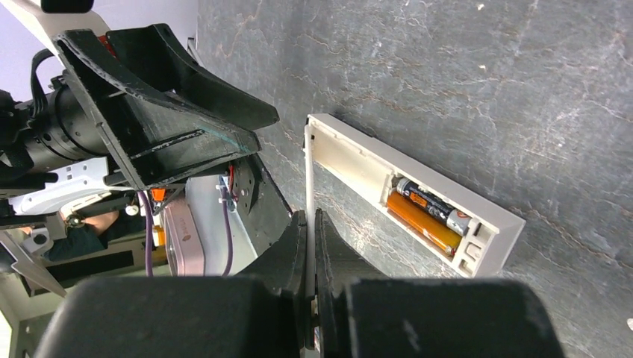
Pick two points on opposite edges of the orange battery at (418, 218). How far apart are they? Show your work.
Actual size ≈ 4.2 cm
Edges: (389, 196), (456, 247)
Size in the image = √((456 - 389)² + (247 - 196)²) = 84 px
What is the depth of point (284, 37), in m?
0.299
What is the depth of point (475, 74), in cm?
14.8
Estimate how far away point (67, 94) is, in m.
0.228
